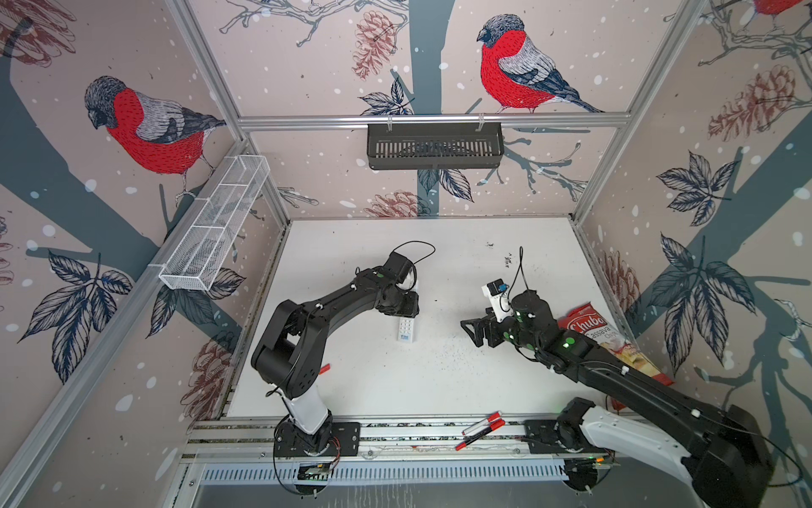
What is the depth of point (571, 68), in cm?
87.2
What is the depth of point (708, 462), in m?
0.398
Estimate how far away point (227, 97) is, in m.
0.899
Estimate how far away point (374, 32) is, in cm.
81.9
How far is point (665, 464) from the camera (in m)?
0.490
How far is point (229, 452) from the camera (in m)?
0.741
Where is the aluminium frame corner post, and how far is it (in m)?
(188, 26), 0.759 m
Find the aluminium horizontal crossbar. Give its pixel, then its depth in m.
(475, 121), 0.944 m
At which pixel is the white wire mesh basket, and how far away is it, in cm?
(197, 258), 73.2 cm
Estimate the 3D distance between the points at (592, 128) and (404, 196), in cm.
68.3
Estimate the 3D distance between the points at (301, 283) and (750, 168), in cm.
118.7
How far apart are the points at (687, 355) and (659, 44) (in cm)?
80.2
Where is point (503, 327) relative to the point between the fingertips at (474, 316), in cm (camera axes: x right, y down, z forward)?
4.4, -0.2, -10.8
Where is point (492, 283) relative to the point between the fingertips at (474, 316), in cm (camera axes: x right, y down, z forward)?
2.4, -10.0, -9.9
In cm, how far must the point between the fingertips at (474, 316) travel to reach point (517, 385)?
22.9
